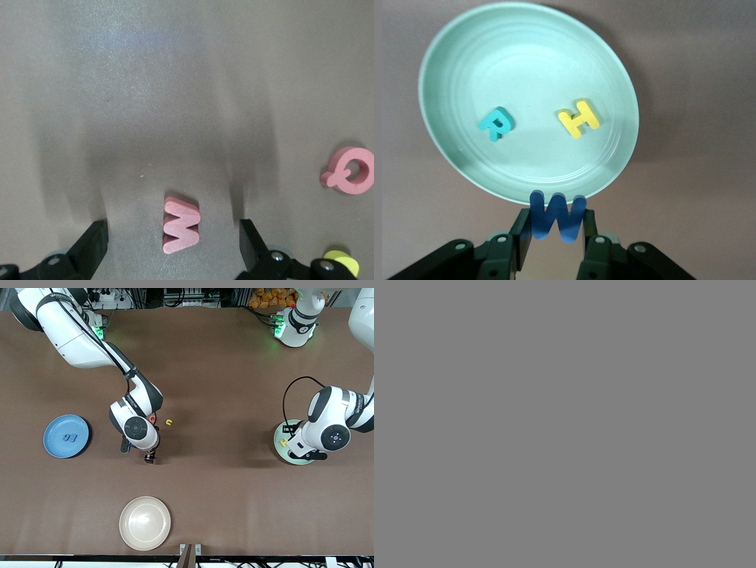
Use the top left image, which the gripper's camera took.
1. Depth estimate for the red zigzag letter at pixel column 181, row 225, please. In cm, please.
About 14.5 cm.
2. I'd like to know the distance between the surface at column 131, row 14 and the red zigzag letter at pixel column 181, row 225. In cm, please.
About 13.4 cm.
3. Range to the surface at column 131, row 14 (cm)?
About 13.5 cm.
